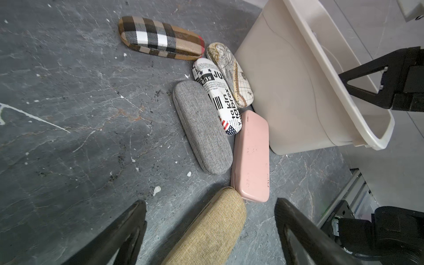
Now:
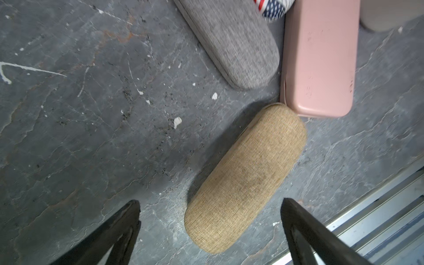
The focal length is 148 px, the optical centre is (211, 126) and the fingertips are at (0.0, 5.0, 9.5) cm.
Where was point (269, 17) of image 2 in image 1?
[228, 135]
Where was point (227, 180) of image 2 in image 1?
[194, 246]
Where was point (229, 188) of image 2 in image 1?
[194, 254]
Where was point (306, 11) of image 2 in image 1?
[246, 137]
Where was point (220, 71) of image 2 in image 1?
[196, 157]
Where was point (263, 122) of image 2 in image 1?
[222, 199]
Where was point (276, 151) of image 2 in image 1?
[229, 222]
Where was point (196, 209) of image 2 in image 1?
out of view
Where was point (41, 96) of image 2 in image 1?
[32, 143]
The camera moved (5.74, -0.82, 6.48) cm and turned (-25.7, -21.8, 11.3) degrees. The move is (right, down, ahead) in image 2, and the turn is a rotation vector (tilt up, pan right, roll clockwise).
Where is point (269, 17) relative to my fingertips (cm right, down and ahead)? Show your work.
In image 1: (228, 135)
Lens distortion: small, but non-square pixels can throw off triangulation
Estimated depth ~ 16.1 cm
Right of the camera ~ 6.4 cm
Down from the camera ~ -11.1 cm
From the fingertips = (right, down, depth) - fingertips = (6.4, -11.1, 16.1) - (0.0, 5.0, 9.5) = (6.4, -16.1, 6.6) cm
Between the fingers? no
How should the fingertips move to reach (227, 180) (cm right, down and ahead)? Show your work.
In image 1: (194, 246)
Lens distortion: small
With the camera's turn undone = (194, 246) rotated by (25.7, 21.8, -11.3) degrees = (264, 160)
Parallax in x = 264 - 227 = 37 px
Pixels from centre = 264 - 211 = 53 px
Depth = (focal length * move right - pixels from centre * move ahead) / parallax = (148 * 5.74 - 53 * 6.48) / 37 = (849.52 - 343.44) / 37 = 506.08 / 37 = 13.7 cm
Right of the camera ~ 1.5 cm
Down from the camera ~ 4.6 cm
From the fingertips = (right, down, depth) - fingertips = (1.5, 4.6, 13.7) - (0.0, 5.0, 9.5) = (1.5, -0.4, 4.2) cm
Between the fingers? no
